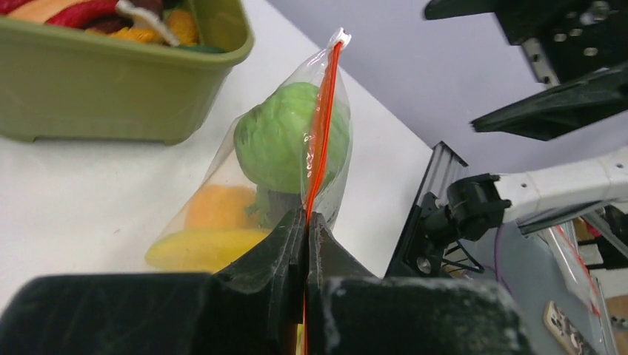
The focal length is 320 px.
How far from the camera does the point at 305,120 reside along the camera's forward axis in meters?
0.170

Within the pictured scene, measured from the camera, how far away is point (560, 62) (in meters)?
0.242

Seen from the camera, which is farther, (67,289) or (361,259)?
(361,259)

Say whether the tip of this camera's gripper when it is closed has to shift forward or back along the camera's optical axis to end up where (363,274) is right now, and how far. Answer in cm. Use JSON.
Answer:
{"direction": "back", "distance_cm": 7.1}

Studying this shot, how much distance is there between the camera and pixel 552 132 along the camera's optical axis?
0.237 meters

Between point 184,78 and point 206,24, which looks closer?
point 184,78

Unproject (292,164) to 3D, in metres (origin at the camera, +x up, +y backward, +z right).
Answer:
(0.009, -0.166, -0.013)

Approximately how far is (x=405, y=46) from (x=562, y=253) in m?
0.658

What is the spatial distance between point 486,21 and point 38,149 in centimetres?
74.4

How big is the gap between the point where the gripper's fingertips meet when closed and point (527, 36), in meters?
0.235

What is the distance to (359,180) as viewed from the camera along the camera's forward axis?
57.8cm

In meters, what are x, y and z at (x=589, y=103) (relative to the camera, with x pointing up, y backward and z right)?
(0.048, -0.198, 0.169)

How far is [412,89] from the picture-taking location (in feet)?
2.486

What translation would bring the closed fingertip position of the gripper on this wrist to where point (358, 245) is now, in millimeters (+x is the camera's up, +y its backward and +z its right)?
(-84, -348, 67)

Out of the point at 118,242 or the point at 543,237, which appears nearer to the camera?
the point at 118,242

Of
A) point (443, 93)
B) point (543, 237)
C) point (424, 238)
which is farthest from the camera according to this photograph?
point (543, 237)

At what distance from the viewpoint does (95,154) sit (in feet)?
1.197

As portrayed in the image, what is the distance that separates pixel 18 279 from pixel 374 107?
2.162ft

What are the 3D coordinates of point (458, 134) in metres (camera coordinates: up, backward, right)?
(0.113, -0.779, 0.340)

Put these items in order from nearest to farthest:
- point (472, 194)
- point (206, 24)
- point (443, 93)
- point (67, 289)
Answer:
point (67, 289) < point (206, 24) < point (472, 194) < point (443, 93)

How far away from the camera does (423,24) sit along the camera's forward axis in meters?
0.669

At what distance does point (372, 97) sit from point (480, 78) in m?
0.235

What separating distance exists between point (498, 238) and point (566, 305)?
0.224 metres

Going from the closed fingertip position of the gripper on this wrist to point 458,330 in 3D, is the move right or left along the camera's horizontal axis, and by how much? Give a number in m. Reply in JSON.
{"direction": "right", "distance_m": 0.018}

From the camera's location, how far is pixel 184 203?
1.274 feet

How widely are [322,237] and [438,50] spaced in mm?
702

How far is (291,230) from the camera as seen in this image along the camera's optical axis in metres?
0.117
